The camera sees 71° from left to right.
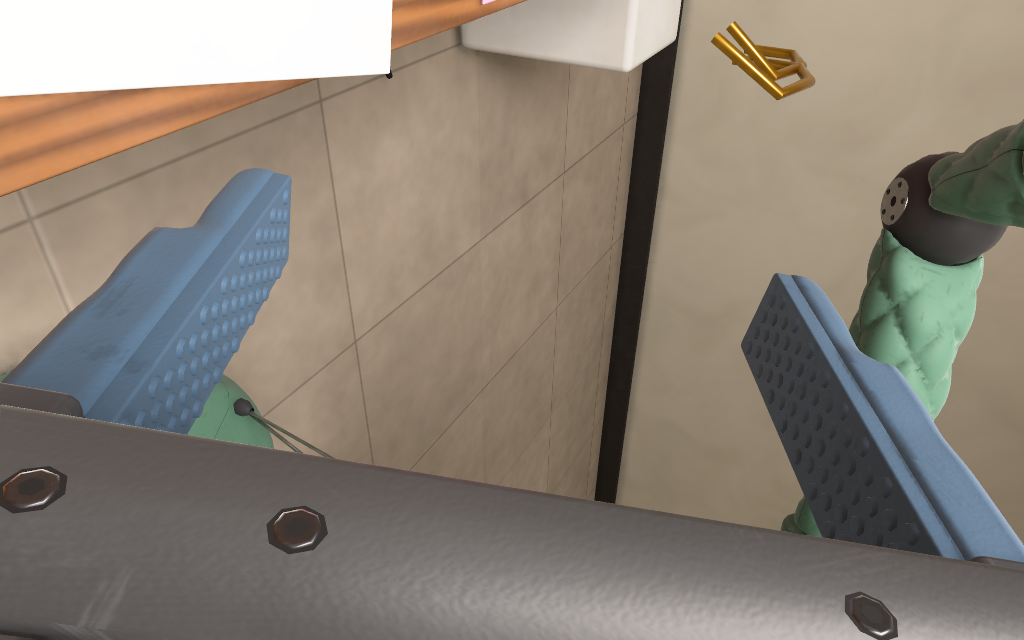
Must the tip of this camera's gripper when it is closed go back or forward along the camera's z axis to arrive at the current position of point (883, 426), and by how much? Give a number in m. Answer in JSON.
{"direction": "back", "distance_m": 0.040}

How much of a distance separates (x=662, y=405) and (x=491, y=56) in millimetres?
2549

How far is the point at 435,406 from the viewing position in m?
2.254

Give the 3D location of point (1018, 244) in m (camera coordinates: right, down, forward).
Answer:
(1.947, -0.290, 2.747)

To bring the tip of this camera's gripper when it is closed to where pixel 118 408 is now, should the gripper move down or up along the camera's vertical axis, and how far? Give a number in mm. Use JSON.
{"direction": "down", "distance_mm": 22}

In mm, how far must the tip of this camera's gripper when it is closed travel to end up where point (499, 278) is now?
2255

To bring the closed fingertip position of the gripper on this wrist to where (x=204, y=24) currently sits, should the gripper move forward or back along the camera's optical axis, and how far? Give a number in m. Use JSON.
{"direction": "forward", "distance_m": 0.145}

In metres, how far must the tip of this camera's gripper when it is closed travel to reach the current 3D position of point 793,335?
0.054

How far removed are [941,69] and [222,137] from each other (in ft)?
8.288

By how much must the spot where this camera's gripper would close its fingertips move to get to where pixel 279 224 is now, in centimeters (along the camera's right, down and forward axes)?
(-4.9, -0.7, -1.3)

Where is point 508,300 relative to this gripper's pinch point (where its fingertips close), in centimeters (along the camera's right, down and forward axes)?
(-1.6, -5.7, 236.9)

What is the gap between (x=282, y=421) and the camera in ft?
5.271

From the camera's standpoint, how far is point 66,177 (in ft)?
3.355

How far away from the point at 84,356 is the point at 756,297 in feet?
11.574

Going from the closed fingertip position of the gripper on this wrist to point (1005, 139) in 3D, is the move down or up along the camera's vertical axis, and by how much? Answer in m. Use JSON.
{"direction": "up", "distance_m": 0.141}

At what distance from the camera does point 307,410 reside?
1.676m

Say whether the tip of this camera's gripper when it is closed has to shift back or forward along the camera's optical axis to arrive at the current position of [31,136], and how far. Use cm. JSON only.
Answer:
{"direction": "forward", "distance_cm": 10.0}

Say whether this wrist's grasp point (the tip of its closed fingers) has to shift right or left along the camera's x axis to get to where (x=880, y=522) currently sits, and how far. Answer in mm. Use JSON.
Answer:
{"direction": "right", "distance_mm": 49}

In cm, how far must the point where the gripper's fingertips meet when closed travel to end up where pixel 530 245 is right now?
241.7

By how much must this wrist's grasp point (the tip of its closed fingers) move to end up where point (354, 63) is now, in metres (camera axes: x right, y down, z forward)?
(-0.089, -0.126, 0.231)
